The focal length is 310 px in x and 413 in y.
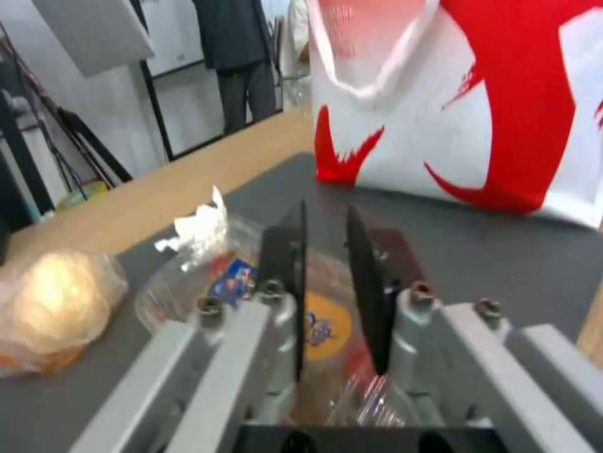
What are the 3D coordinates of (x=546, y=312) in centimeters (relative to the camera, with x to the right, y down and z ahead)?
(15.8, 4.1, 19.5)

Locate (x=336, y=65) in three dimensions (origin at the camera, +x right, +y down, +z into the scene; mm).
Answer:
(34, -116, 290)

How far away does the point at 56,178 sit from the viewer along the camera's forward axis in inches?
54.42

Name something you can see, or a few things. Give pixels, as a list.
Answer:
- tray [226,277]

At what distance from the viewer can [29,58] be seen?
2059mm

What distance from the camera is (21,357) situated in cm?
22.5

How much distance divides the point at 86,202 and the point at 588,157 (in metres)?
0.679

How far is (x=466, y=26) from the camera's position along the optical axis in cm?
21.4

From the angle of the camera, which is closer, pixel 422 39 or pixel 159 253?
pixel 422 39

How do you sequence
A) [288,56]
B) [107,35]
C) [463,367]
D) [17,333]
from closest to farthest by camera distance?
[463,367], [17,333], [107,35], [288,56]

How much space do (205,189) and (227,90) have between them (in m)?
1.508

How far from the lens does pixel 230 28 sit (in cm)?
166.6

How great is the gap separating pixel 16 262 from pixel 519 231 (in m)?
0.598

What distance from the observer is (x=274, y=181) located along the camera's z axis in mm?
449

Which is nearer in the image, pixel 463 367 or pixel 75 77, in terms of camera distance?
pixel 463 367

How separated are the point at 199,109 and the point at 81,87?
3.066ft

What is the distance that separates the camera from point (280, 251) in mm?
105

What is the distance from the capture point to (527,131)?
0.227 meters
